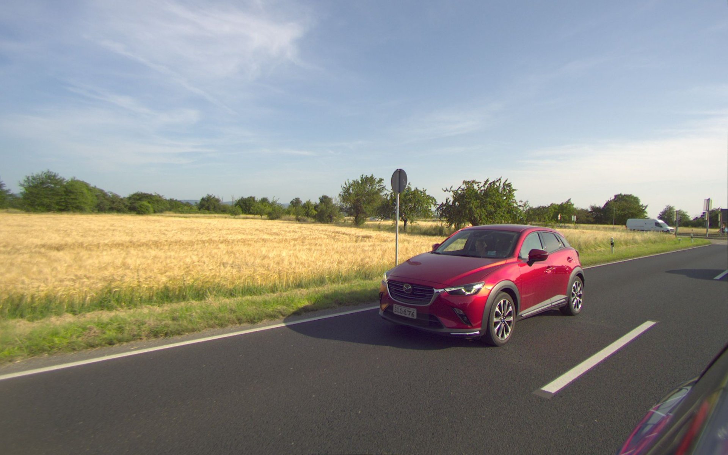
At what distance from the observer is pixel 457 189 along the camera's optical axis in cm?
3685

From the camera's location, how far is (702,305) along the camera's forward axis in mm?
7154

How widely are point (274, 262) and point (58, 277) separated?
17.3 feet

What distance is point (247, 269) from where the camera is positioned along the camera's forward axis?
1014cm

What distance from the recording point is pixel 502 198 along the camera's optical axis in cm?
3283

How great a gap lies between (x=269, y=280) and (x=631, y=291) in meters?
8.71

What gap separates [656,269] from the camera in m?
13.0

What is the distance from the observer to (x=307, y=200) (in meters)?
75.0

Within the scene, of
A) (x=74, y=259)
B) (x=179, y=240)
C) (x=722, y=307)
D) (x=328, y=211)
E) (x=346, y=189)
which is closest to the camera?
(x=722, y=307)

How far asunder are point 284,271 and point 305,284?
2.28 ft

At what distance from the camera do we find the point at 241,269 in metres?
10.4

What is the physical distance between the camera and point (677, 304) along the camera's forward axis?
23.5 feet

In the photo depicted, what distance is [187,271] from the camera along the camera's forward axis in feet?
30.8

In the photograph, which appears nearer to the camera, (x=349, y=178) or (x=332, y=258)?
(x=332, y=258)

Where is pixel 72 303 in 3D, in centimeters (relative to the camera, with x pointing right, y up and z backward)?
(-554, -150, -727)

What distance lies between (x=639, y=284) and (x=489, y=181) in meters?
28.3

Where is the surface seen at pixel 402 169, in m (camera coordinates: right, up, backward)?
(1.09, 1.29, -9.49)

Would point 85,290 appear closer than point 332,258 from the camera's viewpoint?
Yes

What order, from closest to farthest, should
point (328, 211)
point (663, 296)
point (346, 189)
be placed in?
point (663, 296)
point (346, 189)
point (328, 211)

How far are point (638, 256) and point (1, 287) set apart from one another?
22.8 m

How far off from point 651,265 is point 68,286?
18051mm

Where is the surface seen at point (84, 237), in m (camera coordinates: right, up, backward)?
(-14.00, -0.71, -19.19)

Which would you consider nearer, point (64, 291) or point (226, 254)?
point (64, 291)
